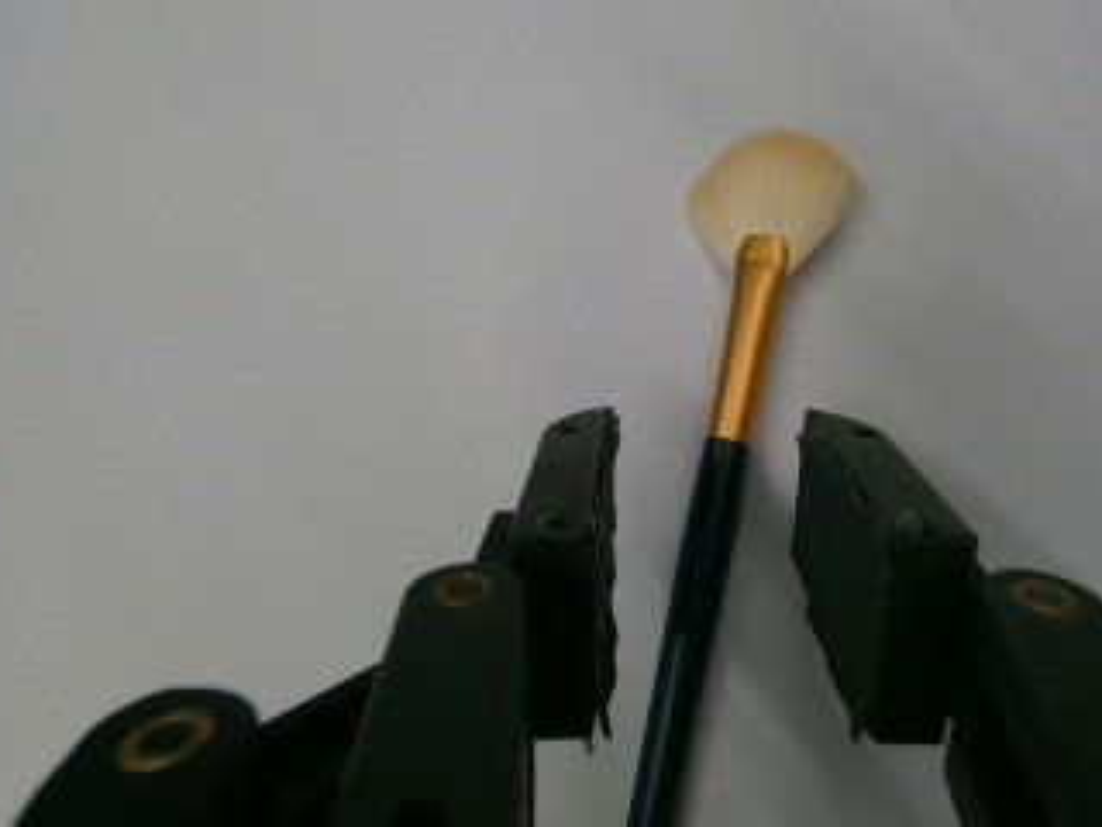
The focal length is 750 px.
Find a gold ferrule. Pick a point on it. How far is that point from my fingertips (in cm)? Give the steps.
Where the fingertips would meet: at (691, 471), depth ≈ 11.2 cm
Gold ferrule: at (762, 260), depth ≈ 12.4 cm
Ahead = object depth - fingertip depth = 12.4 - 11.2 = 1.2 cm
Right of the fingertips ≈ 1.3 cm
Down from the fingertips ≈ -3.4 cm
Distance = √(ahead² + right² + down²) = √(1.2² + 1.3² + (-3.4)²) = 3.8 cm
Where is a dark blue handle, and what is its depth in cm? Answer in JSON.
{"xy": [711, 522], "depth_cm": 11.8}
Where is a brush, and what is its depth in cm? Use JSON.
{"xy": [769, 198], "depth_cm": 12.8}
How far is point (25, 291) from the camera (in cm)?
15.6
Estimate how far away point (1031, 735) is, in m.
0.055
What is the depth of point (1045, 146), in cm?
12.6
